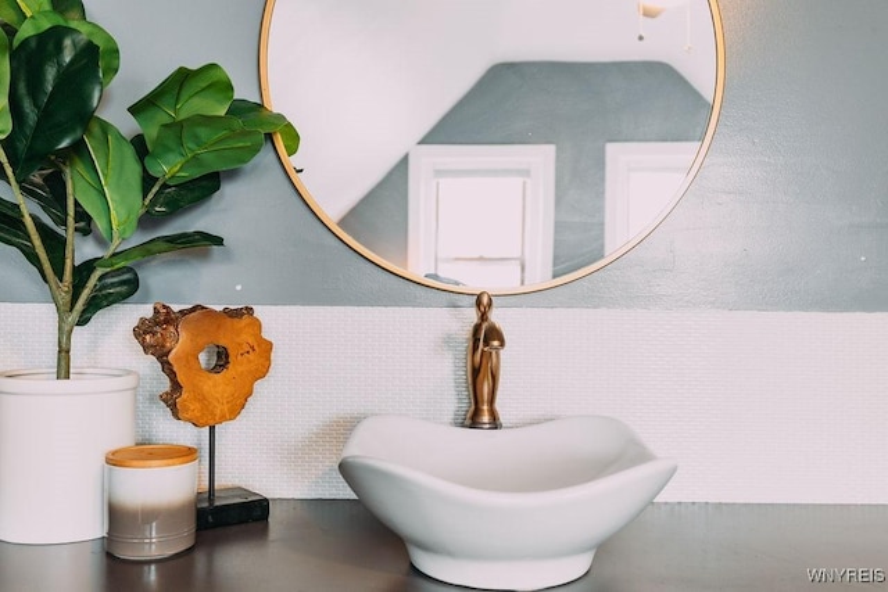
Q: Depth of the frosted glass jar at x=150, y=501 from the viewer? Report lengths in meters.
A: 1.467 meters.
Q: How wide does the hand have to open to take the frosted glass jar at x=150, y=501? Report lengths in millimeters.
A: 100 millimeters.
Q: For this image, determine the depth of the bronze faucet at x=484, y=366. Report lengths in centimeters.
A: 164.4 centimeters.
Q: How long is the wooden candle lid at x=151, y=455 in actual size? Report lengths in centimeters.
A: 10.3 centimeters.
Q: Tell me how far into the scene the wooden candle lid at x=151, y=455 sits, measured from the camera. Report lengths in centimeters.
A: 151.0 centimeters.
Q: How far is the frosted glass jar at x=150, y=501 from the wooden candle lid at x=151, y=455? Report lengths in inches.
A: 2.5 inches.
